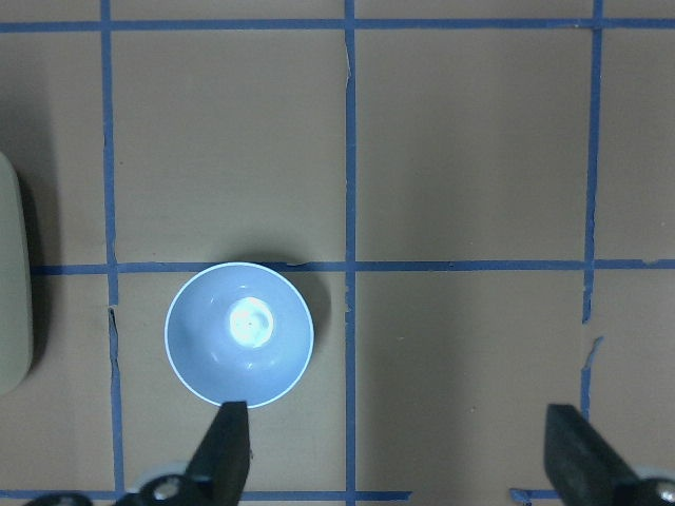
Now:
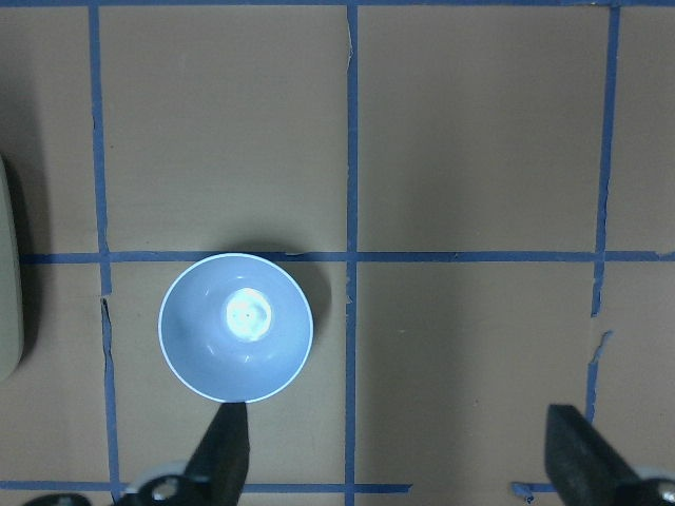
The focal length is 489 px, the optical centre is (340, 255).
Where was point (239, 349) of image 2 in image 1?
[242, 357]
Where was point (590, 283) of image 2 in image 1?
[580, 290]
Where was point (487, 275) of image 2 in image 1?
[482, 284]
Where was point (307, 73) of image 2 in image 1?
[307, 92]
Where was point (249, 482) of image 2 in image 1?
[251, 488]
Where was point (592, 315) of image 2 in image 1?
[583, 322]
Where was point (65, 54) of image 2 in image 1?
[79, 76]
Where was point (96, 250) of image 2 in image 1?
[104, 261]
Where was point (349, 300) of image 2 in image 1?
[348, 309]
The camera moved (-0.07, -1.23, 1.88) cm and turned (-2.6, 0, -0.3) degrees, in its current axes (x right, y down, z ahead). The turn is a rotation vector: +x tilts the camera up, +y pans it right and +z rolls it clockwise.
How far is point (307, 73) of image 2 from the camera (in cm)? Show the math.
In image 1: (307, 92)
Lens distortion: small
Corrected for the turn = (307, 92) rotated by (2.6, 0, 0.3) degrees = (307, 67)
Shift in y = 67 - 73 = -6 px, too small to triangulate
Depth by eye ≈ 46.5 cm
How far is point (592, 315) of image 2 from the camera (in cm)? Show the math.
In image 1: (583, 322)
Lens distortion: small
Corrected for the turn = (583, 322) rotated by (2.6, 0, 0.3) degrees = (581, 301)
Shift in y = 301 - 315 = -14 px
Pixels from centre = 301 - 255 = 46 px
Depth = (focal length × move down - pixels from centre × move ahead) / shift = (489 × (-1.23) - 46 × 1.88) / (-14) = (-601.47 - 86.48) / (-14) = -687.95 / (-14) = 49.1 cm
